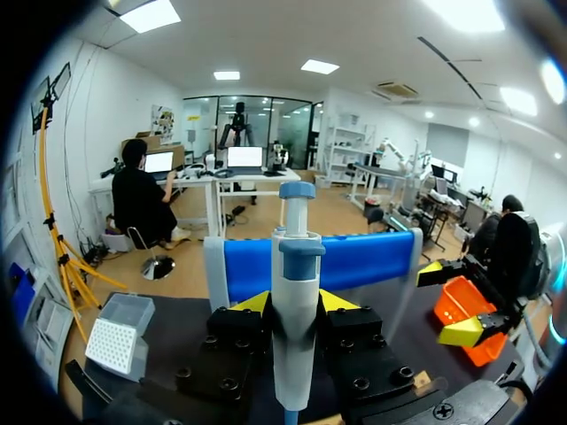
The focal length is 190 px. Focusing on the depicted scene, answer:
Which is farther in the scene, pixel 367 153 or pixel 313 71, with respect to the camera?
pixel 367 153

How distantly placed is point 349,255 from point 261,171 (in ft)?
5.597

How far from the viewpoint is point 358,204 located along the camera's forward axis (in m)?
3.336

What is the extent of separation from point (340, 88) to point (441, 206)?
12.240 ft

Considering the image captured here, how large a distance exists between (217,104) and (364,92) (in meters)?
4.055

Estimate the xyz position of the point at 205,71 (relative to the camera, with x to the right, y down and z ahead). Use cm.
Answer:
(-195.3, -336.1, 283.6)

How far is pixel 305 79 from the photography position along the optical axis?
3.523m

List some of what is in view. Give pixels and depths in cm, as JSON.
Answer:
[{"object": "pipette", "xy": [294, 266], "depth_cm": 7.9}]

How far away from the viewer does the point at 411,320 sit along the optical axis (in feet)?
1.244

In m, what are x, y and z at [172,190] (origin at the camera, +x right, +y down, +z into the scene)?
(-2.105, -0.542, 2.779)

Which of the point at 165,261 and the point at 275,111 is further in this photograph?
the point at 275,111

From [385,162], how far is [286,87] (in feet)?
11.660

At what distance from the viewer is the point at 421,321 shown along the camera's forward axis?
369 millimetres

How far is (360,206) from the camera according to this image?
3.279 metres

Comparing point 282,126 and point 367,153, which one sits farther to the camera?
point 282,126

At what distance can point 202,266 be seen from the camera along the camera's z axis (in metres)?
1.581

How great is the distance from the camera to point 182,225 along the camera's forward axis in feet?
7.092

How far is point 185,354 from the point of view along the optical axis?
0.260 metres
